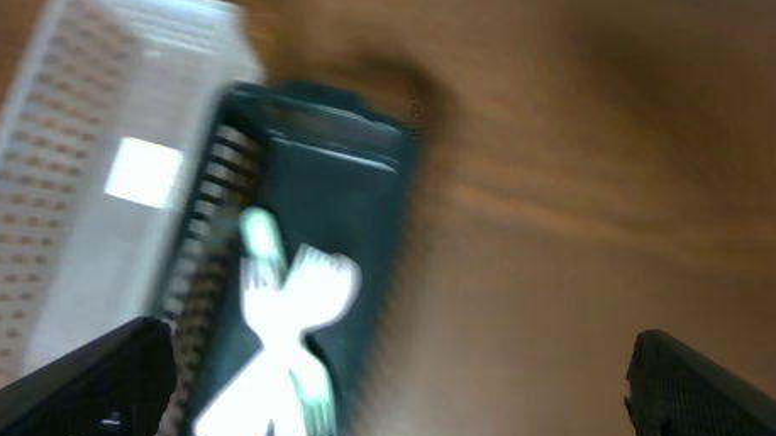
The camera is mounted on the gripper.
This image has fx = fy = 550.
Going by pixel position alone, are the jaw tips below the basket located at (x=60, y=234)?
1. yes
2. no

1. yes

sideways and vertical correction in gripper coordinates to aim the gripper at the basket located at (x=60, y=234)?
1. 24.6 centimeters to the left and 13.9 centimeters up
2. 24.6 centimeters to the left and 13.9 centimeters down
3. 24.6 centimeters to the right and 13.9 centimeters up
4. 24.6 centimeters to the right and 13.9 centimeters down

2. 24.6 centimeters to the left and 13.9 centimeters down

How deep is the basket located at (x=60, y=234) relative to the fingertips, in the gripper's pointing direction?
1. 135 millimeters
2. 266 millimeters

2. 266 millimeters

